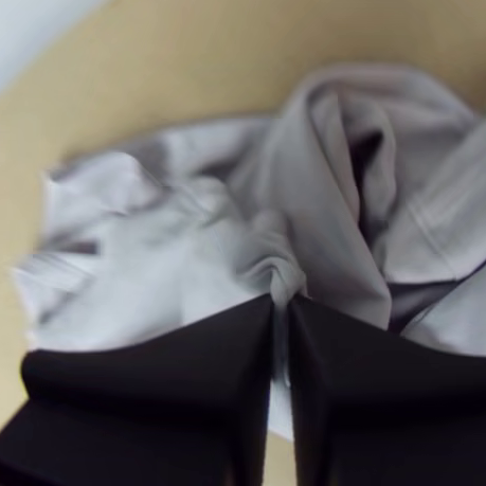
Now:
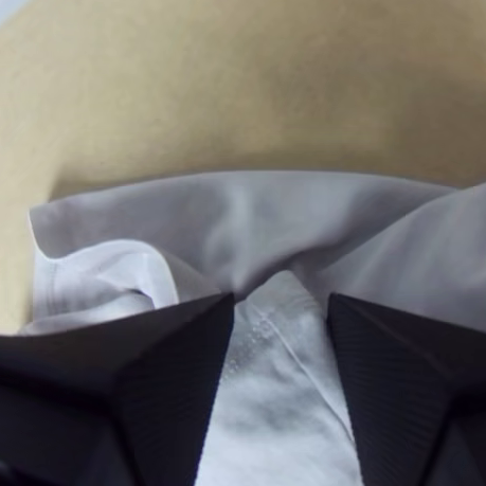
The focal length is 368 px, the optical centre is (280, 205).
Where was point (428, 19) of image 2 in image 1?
[299, 23]
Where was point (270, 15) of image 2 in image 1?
[194, 43]
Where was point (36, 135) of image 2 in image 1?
[46, 143]
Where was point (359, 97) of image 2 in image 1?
[253, 79]
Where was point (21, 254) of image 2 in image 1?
[37, 224]
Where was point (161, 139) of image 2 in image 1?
[131, 128]
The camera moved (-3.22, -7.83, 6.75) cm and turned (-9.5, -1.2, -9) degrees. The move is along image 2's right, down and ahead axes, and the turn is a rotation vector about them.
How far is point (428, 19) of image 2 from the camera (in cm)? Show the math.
Same point in image 1: (299, 23)
Lens distortion: too large to triangulate
Depth ≈ 16.0 cm
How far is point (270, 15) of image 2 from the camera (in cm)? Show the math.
Same point in image 1: (194, 43)
Lens distortion: too large to triangulate
Depth ≈ 16.7 cm
